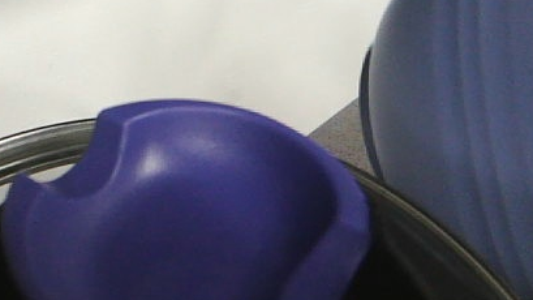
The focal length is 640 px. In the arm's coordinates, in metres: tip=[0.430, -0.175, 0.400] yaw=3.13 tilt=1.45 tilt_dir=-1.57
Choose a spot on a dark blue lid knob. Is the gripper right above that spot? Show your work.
Dark blue lid knob: at (187, 235)
Spot straight below the gripper: (191, 242)
Gap right in the picture ≈ 0.000 m
Gap up in the picture ≈ -0.007 m
Picture right, in the arm's axes = (cos(yaw), sin(yaw)) = (cos(3.13), sin(3.13)) = (-1.000, 0.012)
Picture up, in the arm's axes = (-sin(yaw), cos(yaw)) = (-0.012, -1.000)
Move = gap right × picture right + gap up × picture up = 0.000 × (-1.000, 0.012) + (-0.007) × (-0.012, -1.000) = (0.000, 0.007) m
New position = tip + move = (0.430, -0.175) + (0.000, 0.007) = (0.430, -0.168) m
Distance to move = √(0.000² + 0.007²) = 0.007 m
Lined up (within 0.02 m)? 0.007 < 0.02, so yes
